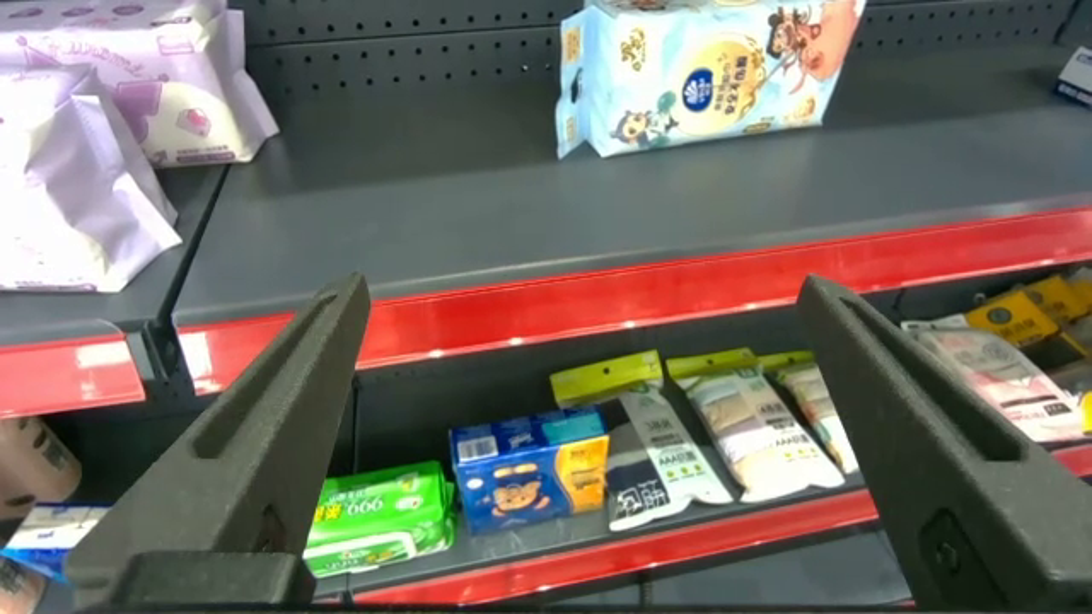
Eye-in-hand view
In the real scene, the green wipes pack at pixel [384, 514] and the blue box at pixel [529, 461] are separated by 16 cm, point to point.
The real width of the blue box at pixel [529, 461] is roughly 16 cm.
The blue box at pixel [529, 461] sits 57 cm from the camera.
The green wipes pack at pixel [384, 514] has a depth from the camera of 57 cm.
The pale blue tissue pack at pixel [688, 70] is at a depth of 41 cm.
